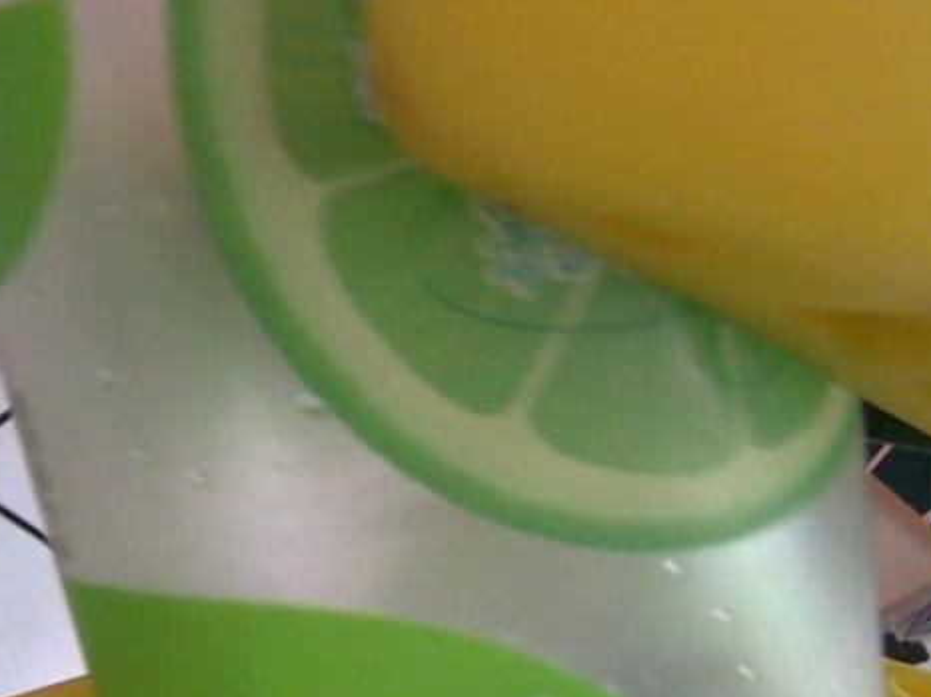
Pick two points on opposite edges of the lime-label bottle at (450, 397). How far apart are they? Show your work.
True size: about 5.1 cm
Endpoints: (23, 438), (801, 365)
Size in pixels = sqrt((801 - 23)^2 + (438 - 365)^2) = 781 px
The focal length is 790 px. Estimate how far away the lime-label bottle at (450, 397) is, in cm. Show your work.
Depth = focal length * true size / size in pixels = 790 * 5.1 / 781 = 5.2 cm
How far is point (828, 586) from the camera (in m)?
0.054
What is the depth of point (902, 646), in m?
0.334
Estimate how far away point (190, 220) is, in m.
0.045
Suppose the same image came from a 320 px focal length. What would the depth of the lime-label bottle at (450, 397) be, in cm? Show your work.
Depth = focal length * true size / size in pixels = 320 * 5.1 / 781 = 2.1 cm
